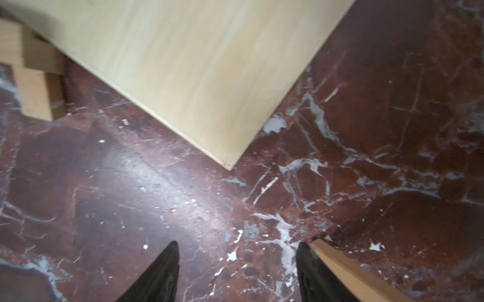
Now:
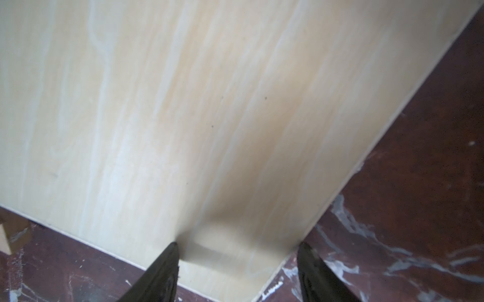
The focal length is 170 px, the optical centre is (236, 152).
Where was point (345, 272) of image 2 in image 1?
[319, 166]
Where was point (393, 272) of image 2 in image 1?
[346, 165]
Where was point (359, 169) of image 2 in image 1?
[334, 93]
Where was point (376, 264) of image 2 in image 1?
[337, 159]
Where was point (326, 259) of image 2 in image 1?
[308, 157]
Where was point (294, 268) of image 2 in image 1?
[287, 165]
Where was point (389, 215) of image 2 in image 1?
[347, 126]
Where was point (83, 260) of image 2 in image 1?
[96, 169]
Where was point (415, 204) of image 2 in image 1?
[361, 118]
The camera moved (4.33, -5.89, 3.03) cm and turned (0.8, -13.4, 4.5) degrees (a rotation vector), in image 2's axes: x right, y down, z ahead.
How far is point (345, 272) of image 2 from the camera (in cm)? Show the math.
Same point in image 1: (319, 166)
Lens distortion: small, but non-square pixels can throw off triangulation
Depth by eye ≈ 10.0 cm
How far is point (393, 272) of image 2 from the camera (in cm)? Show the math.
Same point in image 1: (346, 165)
Lens distortion: small, but non-square pixels can throw off triangulation
Depth by eye ≈ 9.4 cm
